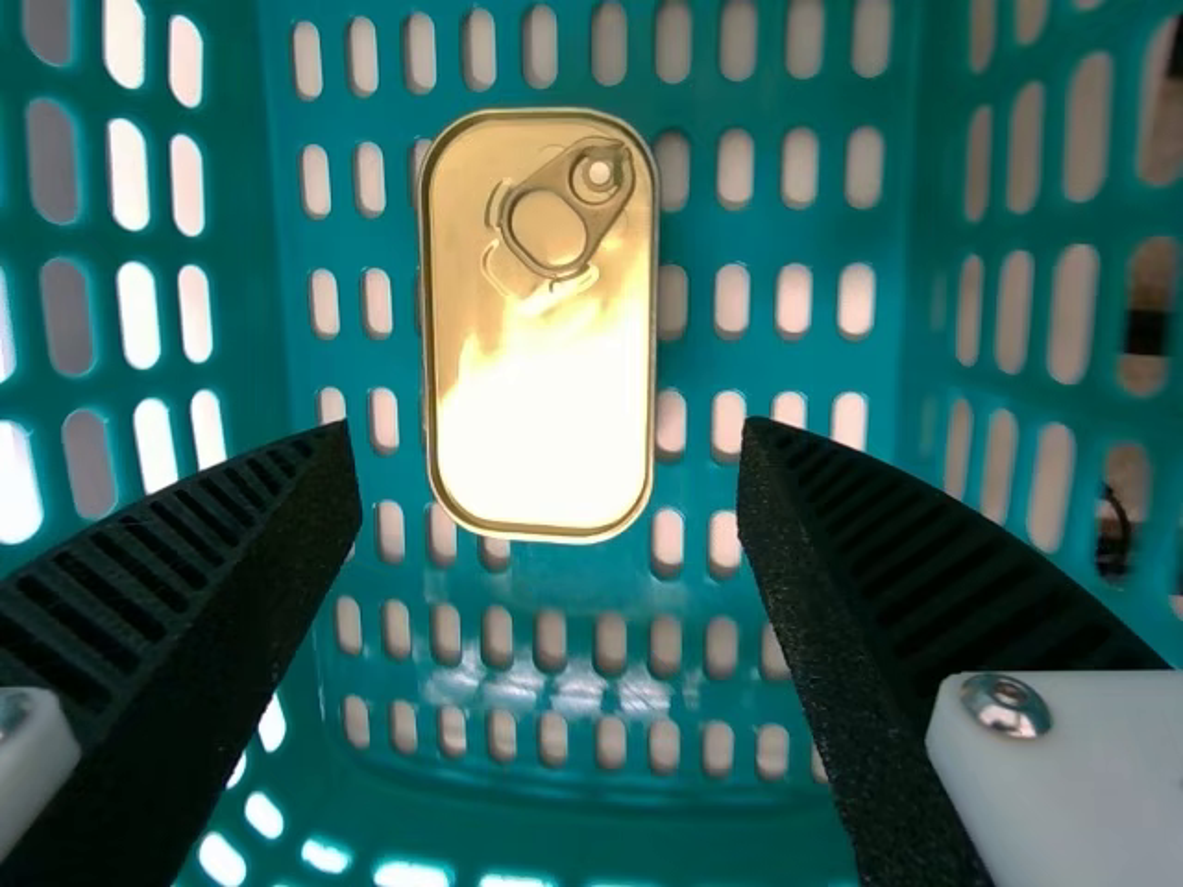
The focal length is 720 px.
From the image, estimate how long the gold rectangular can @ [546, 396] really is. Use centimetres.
10.6 centimetres
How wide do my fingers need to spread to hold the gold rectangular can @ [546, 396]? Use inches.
2.3 inches
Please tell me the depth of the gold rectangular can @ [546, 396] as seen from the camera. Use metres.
0.182 metres
